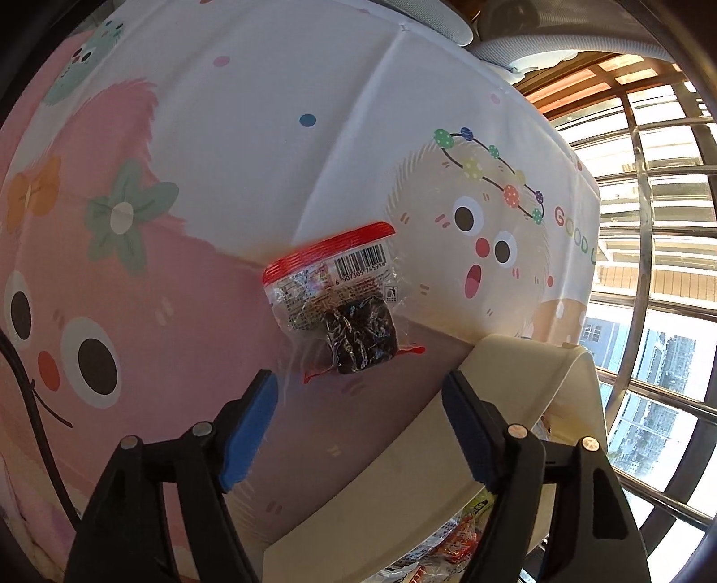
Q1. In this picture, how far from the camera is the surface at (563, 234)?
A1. ~22.2 cm.

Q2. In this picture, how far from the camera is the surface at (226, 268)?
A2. ~14.6 cm.

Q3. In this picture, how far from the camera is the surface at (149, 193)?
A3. ~12.6 cm.

